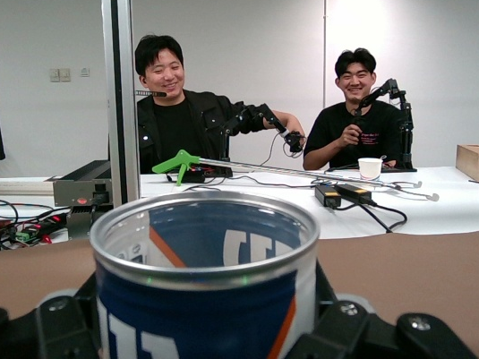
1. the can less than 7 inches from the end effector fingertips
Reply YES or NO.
YES.
